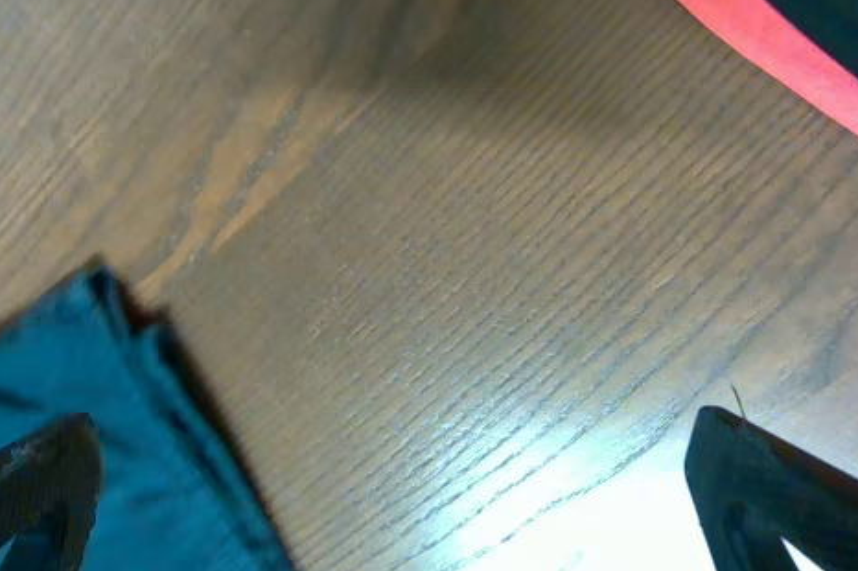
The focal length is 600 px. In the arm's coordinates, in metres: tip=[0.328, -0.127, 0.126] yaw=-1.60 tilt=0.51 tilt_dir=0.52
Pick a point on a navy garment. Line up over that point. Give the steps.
Navy garment: at (69, 363)
Going straight down, the gripper lands at: (491, 333)
Error right in the picture ≈ -0.199 m
Error up in the picture ≈ -0.025 m
Picture right, in the arm's axes = (cos(yaw), sin(yaw)) = (cos(-1.60), sin(-1.60)) = (-0.029, -1.000)
Picture up, in the arm's axes = (-sin(yaw), cos(yaw)) = (1.000, -0.029)
Move = error right × picture right + error up × picture up = -0.199 × (-0.029, -1.000) + (-0.025) × (1.000, -0.029) = (-0.019, 0.200) m
New position = tip + move = (0.328, -0.127) + (-0.019, 0.200) = (0.309, 0.073) m
Length of the move = √((-0.019)² + 0.200²) = 0.201 m
Lined up already (within 0.02 m)? 0.201 ≥ 0.02, so no
